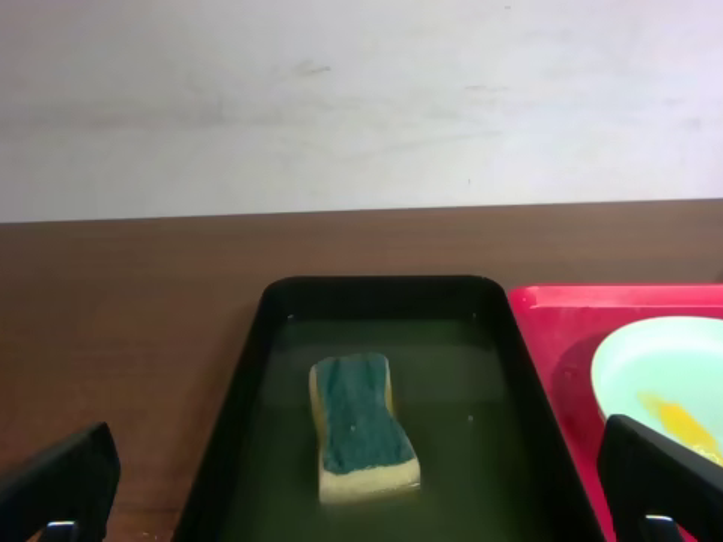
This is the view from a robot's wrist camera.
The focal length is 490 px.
Before I do anything, I need to know how wide the sponge at <368, 458> is. Use cm. Digits only.
Answer: 4.8
Calculate the distance from the sponge at <368, 458> to the red tray at <568, 315>. Use cm. Digits only.
Answer: 23.9
Which is at less depth: the red tray at <568, 315> or the sponge at <368, 458>?
Answer: sponge
